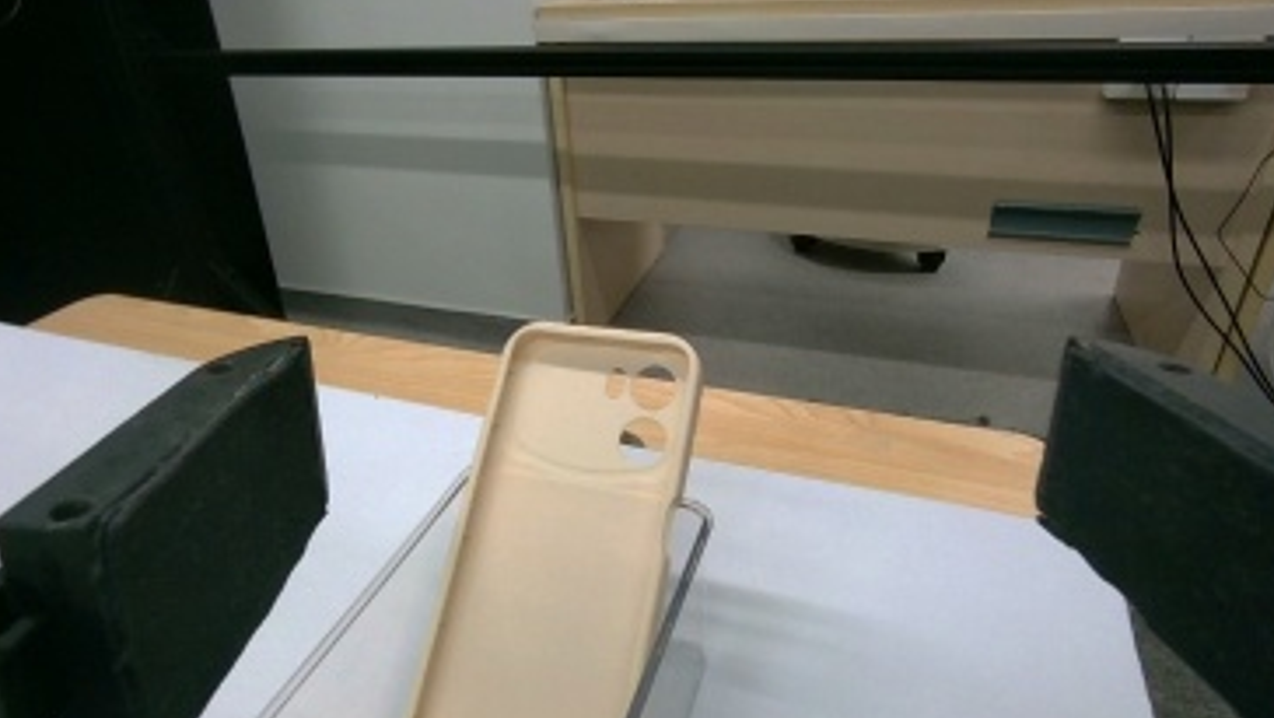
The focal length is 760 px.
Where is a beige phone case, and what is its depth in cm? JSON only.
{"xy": [547, 618], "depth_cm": 26.5}
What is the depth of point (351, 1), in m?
1.49
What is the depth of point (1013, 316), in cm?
173.1
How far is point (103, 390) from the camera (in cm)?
51.4
